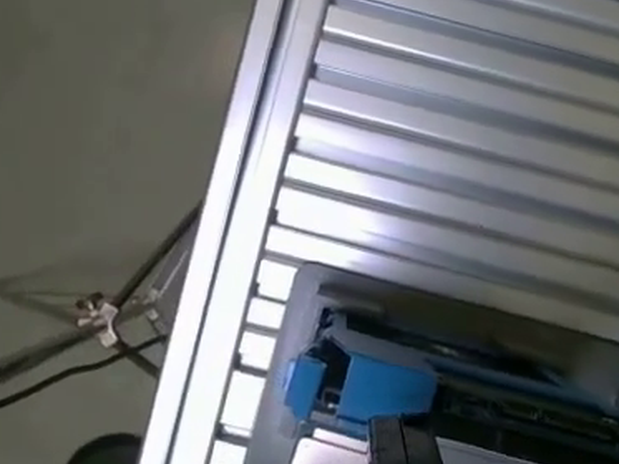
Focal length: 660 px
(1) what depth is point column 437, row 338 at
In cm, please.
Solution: 33.8 cm.
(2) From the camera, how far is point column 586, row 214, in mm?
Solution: 338 mm.
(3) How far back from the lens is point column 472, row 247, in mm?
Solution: 343 mm.
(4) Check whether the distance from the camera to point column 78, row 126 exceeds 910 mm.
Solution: Yes.
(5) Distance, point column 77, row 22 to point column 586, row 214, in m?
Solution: 1.068 m.
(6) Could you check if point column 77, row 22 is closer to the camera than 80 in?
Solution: Yes.
